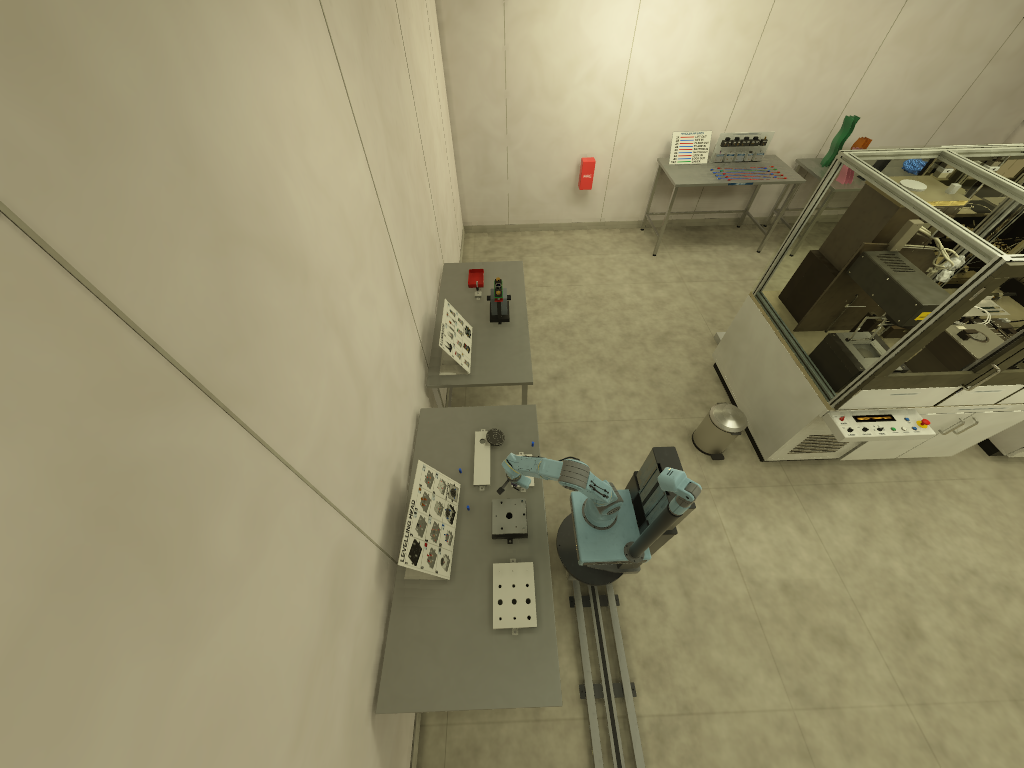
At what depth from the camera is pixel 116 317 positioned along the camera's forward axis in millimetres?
496

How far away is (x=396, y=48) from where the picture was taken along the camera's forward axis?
75.55 inches

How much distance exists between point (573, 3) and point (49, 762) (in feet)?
15.811

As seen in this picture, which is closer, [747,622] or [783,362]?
[747,622]

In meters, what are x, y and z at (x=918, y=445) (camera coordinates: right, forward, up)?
(2.789, 2.514, -0.422)

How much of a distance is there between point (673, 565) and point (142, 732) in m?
2.485

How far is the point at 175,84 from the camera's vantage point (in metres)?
0.599

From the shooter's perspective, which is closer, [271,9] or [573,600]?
[271,9]

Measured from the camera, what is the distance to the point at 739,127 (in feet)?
13.147

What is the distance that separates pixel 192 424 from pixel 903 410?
126.21 inches

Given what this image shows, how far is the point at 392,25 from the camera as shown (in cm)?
186.0

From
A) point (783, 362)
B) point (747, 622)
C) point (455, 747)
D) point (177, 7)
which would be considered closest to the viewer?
point (177, 7)

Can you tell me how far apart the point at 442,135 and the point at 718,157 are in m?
2.974

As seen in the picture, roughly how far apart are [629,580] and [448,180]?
376.6cm

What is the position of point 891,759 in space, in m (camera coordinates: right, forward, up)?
(1.854, 1.790, -1.834)

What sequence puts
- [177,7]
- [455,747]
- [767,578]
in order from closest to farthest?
1. [177,7]
2. [455,747]
3. [767,578]

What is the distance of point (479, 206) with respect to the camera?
15.067ft

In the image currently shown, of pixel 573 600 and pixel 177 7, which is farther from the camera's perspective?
pixel 573 600

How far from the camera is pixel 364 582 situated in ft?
4.204

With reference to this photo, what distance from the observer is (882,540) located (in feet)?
7.917

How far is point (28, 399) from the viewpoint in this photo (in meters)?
0.402

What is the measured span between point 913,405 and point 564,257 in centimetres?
334.8

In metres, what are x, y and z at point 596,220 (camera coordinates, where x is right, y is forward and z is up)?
(1.103, 4.785, 2.135)
